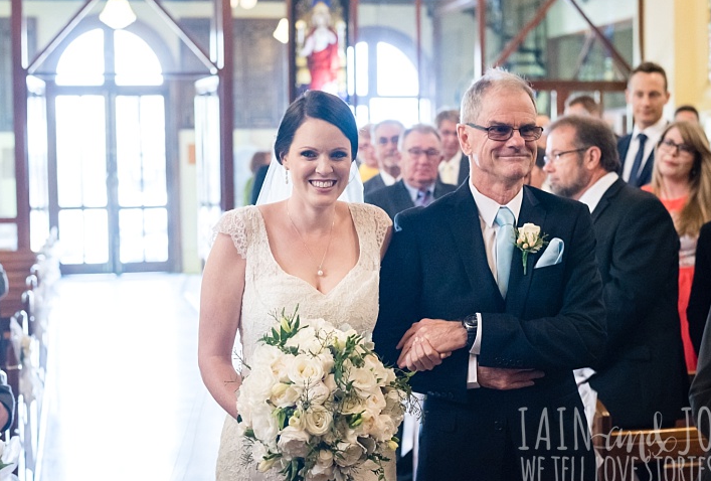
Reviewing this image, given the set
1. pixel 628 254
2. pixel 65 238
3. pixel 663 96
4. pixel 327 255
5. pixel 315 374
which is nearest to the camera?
pixel 315 374

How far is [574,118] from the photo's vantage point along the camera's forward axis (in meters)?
3.71

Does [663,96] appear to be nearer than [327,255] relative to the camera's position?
No

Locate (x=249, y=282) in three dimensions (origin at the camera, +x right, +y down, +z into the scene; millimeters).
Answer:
(-293, 116, 2793)

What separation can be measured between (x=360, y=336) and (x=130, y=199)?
1217 centimetres

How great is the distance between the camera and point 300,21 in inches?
397

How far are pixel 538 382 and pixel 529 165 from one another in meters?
0.63

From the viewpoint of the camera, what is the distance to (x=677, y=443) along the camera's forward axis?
3.55 metres

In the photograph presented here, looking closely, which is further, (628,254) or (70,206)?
(70,206)

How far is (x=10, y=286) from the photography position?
6.99m

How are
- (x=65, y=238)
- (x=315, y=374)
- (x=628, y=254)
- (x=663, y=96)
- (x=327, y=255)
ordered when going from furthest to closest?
(x=65, y=238), (x=663, y=96), (x=628, y=254), (x=327, y=255), (x=315, y=374)

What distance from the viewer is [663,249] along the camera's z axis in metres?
3.69

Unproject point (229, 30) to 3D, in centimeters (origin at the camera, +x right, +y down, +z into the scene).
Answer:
(-130, -217, 1042)

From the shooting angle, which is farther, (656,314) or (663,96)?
(663,96)

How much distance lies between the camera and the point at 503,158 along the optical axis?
113 inches

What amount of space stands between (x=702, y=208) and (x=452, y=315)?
7.67 ft

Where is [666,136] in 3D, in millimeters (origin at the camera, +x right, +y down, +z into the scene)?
(1484, -497, 4816)

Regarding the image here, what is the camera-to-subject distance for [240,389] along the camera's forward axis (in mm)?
2529

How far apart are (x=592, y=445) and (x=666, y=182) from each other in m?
2.07

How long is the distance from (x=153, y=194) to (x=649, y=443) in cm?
1170

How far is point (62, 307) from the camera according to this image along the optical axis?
1191 centimetres

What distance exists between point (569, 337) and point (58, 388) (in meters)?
5.49

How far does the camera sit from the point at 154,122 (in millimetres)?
14535
